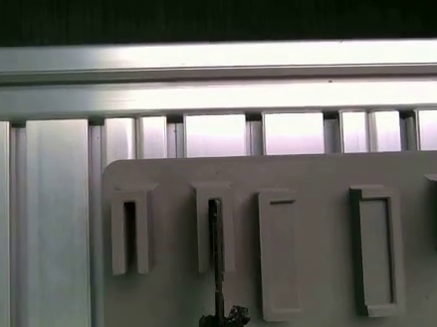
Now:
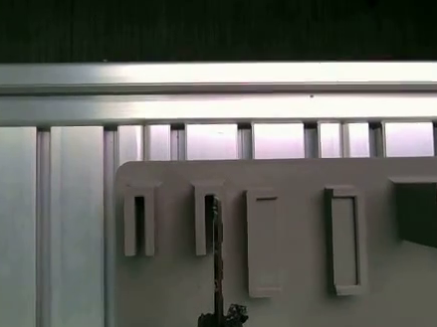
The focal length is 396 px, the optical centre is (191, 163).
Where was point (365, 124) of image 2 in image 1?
[395, 113]
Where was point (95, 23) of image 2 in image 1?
[90, 21]
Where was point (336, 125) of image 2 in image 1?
[361, 114]
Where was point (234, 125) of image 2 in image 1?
[241, 116]
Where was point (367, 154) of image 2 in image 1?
[399, 148]
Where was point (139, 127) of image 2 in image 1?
[130, 120]
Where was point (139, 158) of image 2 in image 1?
[131, 156]
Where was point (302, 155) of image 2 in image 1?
[321, 150]
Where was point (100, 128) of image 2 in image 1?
[84, 122]
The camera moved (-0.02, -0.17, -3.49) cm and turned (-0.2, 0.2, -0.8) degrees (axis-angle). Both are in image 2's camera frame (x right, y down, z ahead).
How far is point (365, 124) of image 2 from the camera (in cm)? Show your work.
Match in image 1: (395, 113)
Lens distortion: small
With the camera's turn undone = (395, 113) rotated by (0.2, -0.2, 0.8) degrees = (394, 115)
Parallax in x = 394 - 365 = 29 px
Pixels from centre = 394 - 191 = 203 px
Depth = (focal length * move right - pixels from centre * move ahead) / parallax = (396 * (-0.02) - 203 * (-3.49)) / 29 = (-7.92 - (-708.47)) / 29 = 700.55 / 29 = 24.2 cm
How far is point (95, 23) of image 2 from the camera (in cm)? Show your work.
Match in image 1: (90, 21)
Lens distortion: small
With the camera's turn undone = (90, 21) rotated by (0.2, -0.2, 0.8) degrees = (90, 18)
Parallax in x = 90 - 95 = -5 px, too small to triangulate
Depth by eye ≈ 103.7 cm
